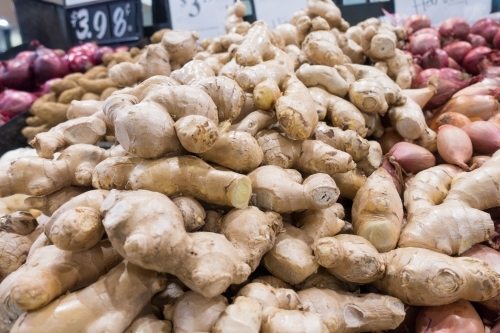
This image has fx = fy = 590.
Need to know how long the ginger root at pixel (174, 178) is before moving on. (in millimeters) 115
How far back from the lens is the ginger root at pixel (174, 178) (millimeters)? 428
